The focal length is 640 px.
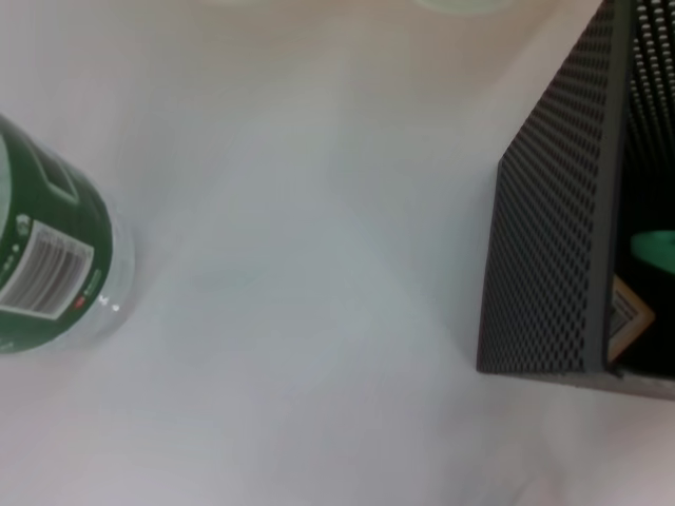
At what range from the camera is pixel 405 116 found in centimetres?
21.7

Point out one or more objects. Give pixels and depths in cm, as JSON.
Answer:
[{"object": "eraser", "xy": [629, 315], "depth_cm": 18.8}]

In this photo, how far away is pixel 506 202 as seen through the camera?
0.189m

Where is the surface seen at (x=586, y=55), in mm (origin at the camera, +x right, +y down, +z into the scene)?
(49, -40, 129)

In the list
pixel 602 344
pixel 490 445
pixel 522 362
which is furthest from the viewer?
pixel 490 445

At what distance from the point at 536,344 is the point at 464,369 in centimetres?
6.8

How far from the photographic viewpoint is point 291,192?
212 mm

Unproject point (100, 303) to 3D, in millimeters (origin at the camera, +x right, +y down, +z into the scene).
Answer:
(-69, 14, 182)

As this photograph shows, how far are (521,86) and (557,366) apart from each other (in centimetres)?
12.8

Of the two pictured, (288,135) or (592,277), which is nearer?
(592,277)

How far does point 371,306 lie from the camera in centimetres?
20.4

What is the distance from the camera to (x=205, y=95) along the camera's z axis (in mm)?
220

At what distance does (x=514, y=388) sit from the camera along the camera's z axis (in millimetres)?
198

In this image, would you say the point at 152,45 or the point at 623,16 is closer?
the point at 623,16

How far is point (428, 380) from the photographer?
7.85 inches

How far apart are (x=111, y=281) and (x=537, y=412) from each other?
0.133 m

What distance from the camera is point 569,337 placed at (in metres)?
0.112
